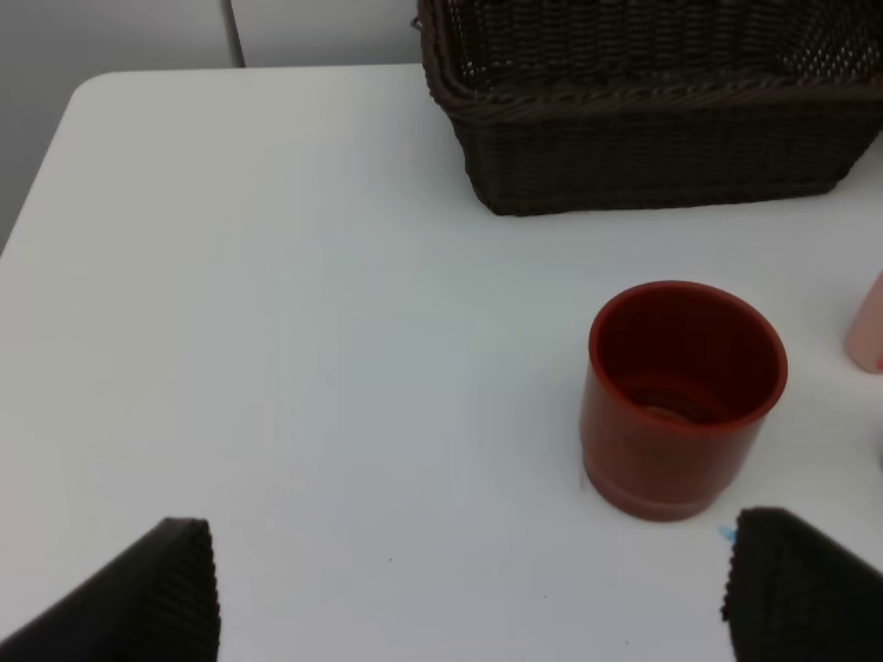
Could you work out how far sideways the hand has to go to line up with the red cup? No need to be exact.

Roughly 12 cm right for the red cup.

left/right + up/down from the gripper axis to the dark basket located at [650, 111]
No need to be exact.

You'd go 11 cm right and 1 cm up.

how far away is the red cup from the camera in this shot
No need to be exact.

Roughly 44 cm from the viewpoint.

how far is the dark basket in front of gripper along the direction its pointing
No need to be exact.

Close to 39 cm.

